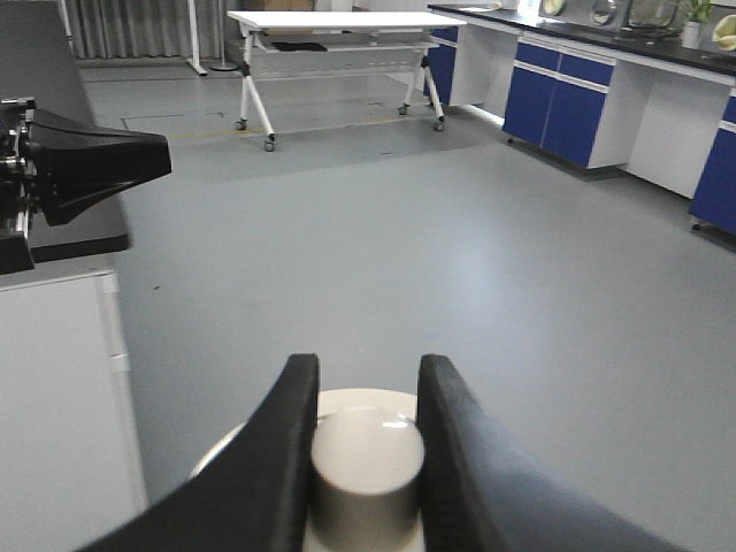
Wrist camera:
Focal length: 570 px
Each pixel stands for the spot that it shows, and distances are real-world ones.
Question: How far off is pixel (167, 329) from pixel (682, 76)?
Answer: about 2.79 metres

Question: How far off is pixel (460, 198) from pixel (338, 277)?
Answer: about 1.04 metres

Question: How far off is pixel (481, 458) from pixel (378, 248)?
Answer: about 2.34 metres

